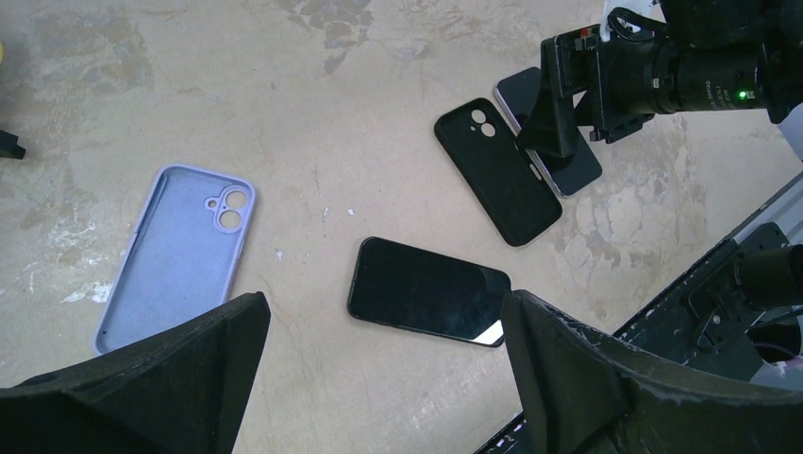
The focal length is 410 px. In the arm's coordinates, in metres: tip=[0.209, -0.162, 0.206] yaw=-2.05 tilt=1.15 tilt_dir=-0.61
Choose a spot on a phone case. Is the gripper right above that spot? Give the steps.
Phone case: pixel (174, 256)
Spot straight below the gripper: (329, 331)
Offset right in the image ≈ -0.120 m
Offset up in the image ≈ 0.051 m
Image right, in the arm's axes = (cos(yaw), sin(yaw)) = (cos(-2.05), sin(-2.05)) = (-0.461, -0.887)
Image up, in the arm's axes = (-sin(yaw), cos(yaw)) = (0.887, -0.461)
Move = offset right × image right + offset up × image up = -0.120 × (-0.461, -0.887) + 0.051 × (0.887, -0.461) = (0.101, 0.083) m
Goal = tip + move = (0.209, -0.162) + (0.101, 0.083) = (0.310, -0.079) m
Length of the move = √(0.101² + 0.083²) = 0.131 m
Lined up (within 0.02 m)? 0.131 ≥ 0.02, so no
